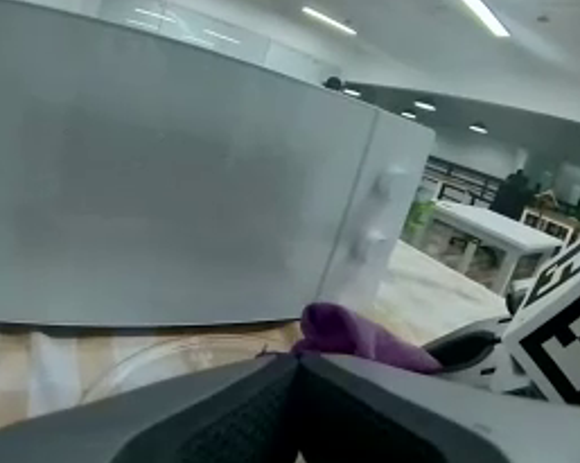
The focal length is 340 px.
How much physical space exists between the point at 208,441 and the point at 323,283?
313 mm

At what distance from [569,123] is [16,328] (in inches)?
240.19

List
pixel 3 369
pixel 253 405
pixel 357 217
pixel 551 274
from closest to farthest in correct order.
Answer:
pixel 253 405
pixel 551 274
pixel 3 369
pixel 357 217

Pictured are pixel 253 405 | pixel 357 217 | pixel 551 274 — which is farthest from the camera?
pixel 357 217

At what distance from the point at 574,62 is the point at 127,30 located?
231.71 inches

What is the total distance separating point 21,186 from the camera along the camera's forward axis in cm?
20.2

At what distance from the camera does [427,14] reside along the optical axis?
4.627m

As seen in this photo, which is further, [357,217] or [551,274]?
[357,217]

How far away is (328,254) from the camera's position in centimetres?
36.3

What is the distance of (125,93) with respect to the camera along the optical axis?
211mm

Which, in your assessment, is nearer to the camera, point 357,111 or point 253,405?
point 253,405

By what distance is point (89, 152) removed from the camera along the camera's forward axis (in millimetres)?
216

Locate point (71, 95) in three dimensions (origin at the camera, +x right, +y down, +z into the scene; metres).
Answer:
(-0.148, -0.088, 0.194)

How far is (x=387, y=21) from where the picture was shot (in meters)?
5.160

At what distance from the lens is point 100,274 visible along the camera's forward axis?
25.7cm

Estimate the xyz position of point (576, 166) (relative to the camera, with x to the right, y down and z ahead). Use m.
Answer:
(4.587, -0.932, 4.432)

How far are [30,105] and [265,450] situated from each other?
0.238 metres

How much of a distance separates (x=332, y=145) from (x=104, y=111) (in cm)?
19.6

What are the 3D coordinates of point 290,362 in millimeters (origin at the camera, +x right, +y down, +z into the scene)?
(0, 42, 106)

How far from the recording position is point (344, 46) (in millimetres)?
5647

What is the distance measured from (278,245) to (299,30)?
6107 mm

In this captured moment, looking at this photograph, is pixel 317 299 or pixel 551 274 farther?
pixel 317 299

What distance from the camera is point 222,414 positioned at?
0.076 meters
